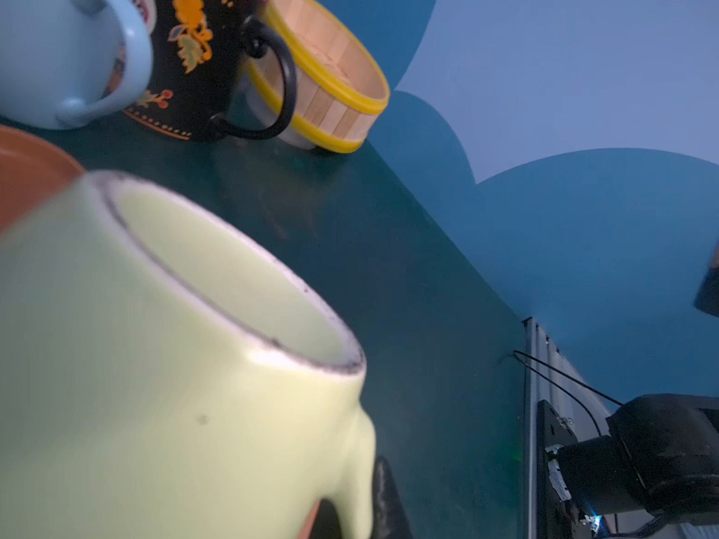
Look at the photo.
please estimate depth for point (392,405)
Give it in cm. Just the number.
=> 24
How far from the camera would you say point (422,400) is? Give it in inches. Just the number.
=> 10
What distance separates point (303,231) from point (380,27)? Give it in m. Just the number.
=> 0.41
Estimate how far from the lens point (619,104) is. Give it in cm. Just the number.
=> 43
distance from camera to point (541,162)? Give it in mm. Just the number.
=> 485
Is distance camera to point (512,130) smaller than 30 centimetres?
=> nope
